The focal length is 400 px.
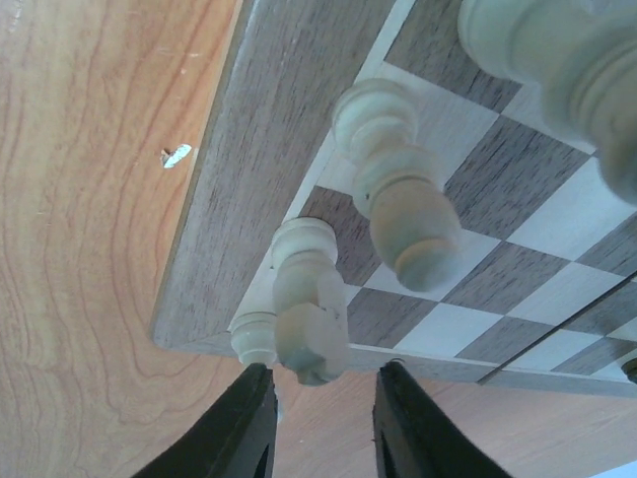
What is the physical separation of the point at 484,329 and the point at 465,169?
79mm

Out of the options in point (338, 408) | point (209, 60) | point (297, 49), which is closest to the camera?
point (297, 49)

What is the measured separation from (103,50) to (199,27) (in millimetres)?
22

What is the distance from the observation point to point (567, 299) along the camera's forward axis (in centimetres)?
14.0

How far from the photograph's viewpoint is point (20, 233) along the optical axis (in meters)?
0.122

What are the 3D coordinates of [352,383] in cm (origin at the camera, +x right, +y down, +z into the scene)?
(1.9, 8.2, 22.7)

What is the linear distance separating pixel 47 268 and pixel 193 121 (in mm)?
79

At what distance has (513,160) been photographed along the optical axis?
93mm

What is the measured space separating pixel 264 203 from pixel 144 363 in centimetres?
13.3

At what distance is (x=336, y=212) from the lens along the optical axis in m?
0.098

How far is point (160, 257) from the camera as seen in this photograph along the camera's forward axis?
5.38 inches

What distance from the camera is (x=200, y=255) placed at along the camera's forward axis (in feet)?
0.340

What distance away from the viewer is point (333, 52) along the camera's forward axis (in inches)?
2.79

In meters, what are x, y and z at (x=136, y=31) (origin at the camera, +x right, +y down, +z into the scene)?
(-0.040, -0.045, 0.086)

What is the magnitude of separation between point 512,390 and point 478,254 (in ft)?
0.640

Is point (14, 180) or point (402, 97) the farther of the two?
point (14, 180)

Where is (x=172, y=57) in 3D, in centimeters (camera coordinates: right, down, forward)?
(-3.4, -4.2, 9.1)

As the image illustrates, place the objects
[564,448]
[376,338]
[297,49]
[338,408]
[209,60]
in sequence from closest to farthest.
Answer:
1. [297,49]
2. [209,60]
3. [376,338]
4. [338,408]
5. [564,448]

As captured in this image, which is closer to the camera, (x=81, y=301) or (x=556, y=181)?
(x=556, y=181)

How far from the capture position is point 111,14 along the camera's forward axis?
84 millimetres

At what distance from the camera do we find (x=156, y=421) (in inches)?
9.16

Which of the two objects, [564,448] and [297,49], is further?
[564,448]

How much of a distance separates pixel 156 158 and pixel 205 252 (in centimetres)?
3.0
